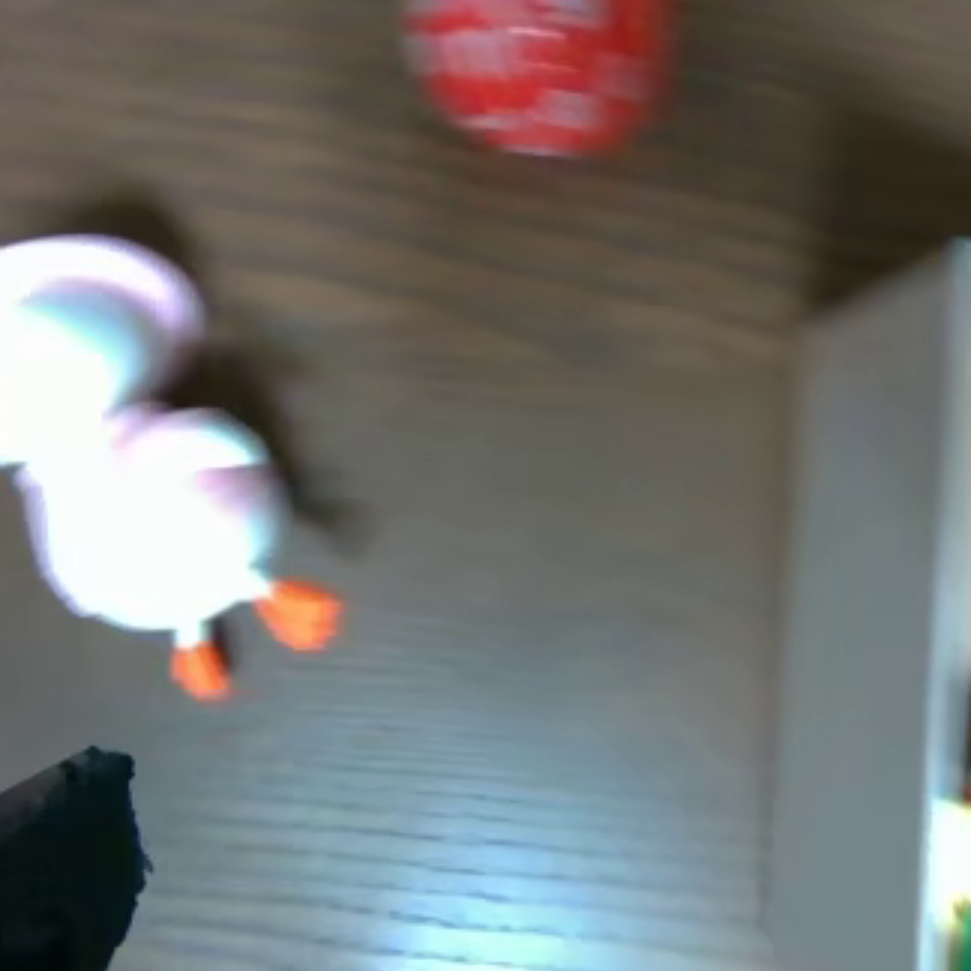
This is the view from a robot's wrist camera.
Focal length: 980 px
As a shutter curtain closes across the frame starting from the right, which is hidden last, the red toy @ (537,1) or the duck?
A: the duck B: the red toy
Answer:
A
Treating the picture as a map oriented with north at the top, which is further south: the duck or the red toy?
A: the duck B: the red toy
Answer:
A
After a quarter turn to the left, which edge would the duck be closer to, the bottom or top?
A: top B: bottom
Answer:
B
